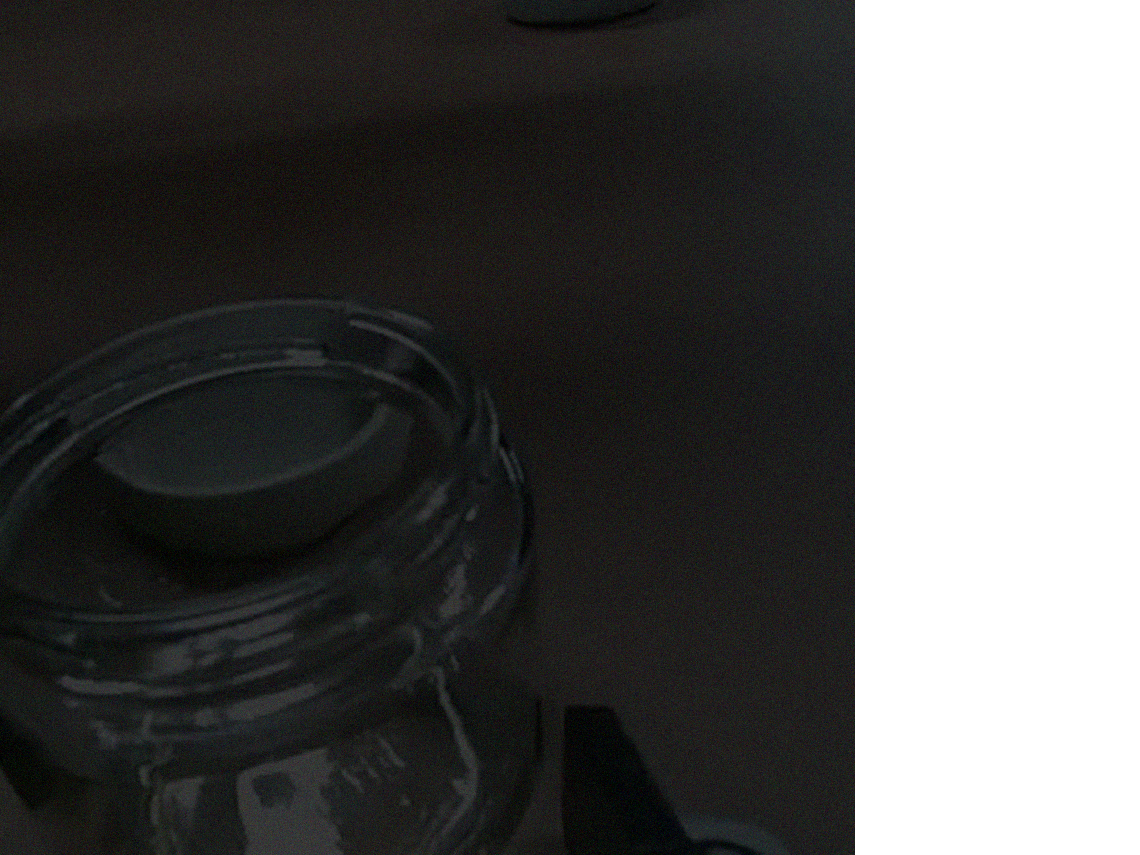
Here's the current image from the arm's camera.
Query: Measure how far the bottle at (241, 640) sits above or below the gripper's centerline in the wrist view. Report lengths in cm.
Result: up by 2.8 cm
